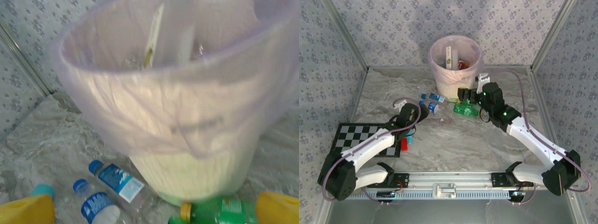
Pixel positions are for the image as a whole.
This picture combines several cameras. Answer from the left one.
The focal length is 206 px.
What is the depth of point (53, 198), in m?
0.451
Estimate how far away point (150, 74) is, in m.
0.147
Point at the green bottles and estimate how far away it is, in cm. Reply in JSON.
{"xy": [221, 220], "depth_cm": 28.9}
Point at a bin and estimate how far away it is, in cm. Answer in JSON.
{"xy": [194, 105], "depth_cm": 16.0}
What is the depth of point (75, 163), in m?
0.508
